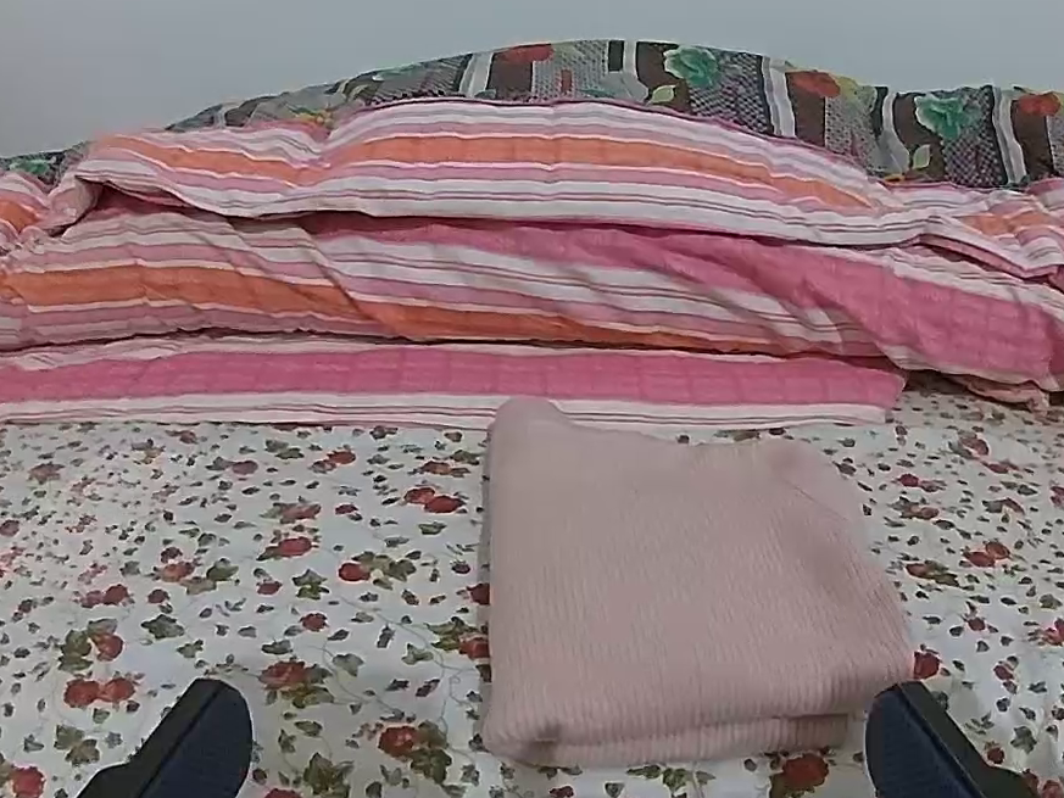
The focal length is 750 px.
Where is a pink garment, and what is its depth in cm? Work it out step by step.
Position in the image: (669, 592)
Opposite edges: (486, 584), (892, 584)
Size in pixels = 892 - 486 = 406 px
Actual size ≈ 19.8 cm
Distance from the camera = focal length × actual size / size in pixels = 750 × 19.8 / 406 = 36.6 cm
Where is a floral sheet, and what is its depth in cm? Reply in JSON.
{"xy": [84, 642], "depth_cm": 34.9}
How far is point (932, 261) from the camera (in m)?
0.606
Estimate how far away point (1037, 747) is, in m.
0.308
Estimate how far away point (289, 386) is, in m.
0.592
